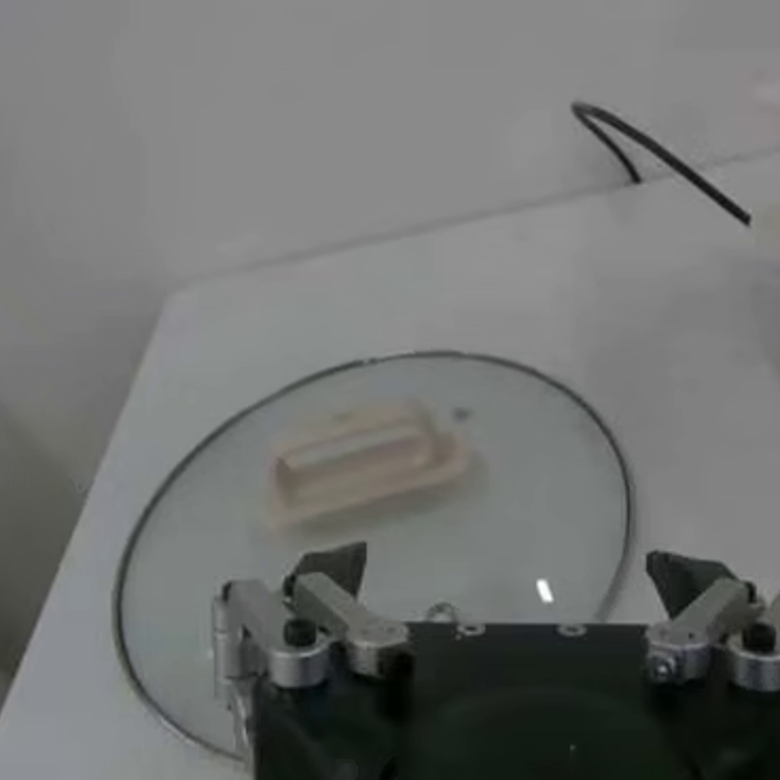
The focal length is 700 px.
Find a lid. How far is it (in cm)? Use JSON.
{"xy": [437, 456], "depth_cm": 36.3}
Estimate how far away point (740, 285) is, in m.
0.511
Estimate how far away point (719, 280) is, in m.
0.518
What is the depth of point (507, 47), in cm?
58.5
